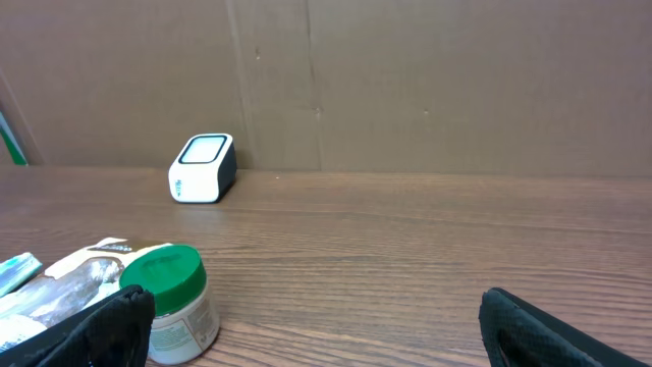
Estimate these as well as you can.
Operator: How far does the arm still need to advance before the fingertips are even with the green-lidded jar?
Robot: approx. 5.8 in
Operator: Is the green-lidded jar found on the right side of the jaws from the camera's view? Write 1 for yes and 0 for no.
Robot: 0
